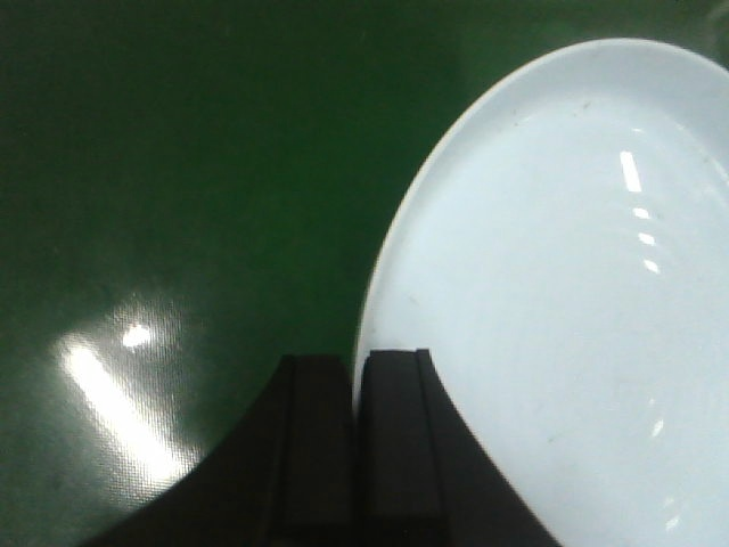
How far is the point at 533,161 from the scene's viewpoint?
0.16 metres

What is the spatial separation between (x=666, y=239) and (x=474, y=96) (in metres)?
0.14

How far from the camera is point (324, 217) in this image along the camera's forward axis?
260 mm

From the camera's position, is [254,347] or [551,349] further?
[254,347]

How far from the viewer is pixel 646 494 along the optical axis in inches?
6.56

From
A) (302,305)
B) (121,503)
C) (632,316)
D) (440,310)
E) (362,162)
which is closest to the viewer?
(440,310)

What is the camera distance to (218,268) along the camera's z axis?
24.4 centimetres

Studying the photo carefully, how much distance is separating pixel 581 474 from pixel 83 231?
206mm

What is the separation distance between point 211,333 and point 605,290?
6.00 inches

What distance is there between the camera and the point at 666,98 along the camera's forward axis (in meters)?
0.17

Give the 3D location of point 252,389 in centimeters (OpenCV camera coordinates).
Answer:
(-4.3, 5.8, 23.3)

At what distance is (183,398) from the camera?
22.7 cm

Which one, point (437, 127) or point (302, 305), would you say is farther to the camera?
point (437, 127)

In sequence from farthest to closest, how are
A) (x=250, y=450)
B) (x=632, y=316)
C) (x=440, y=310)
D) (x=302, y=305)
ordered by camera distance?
(x=302, y=305) > (x=632, y=316) > (x=440, y=310) > (x=250, y=450)

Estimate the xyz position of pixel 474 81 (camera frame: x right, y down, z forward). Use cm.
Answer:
(6.3, -8.9, 29.8)

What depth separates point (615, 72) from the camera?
16.3 cm

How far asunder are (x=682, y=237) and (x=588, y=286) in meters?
0.04

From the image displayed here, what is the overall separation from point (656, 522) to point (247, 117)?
0.22 metres

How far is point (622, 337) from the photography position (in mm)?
169

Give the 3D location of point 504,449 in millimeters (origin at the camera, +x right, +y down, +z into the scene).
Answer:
(39, 53, 149)

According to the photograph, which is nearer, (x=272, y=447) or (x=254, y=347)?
(x=272, y=447)

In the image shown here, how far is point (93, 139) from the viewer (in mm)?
248

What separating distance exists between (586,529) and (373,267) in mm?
135
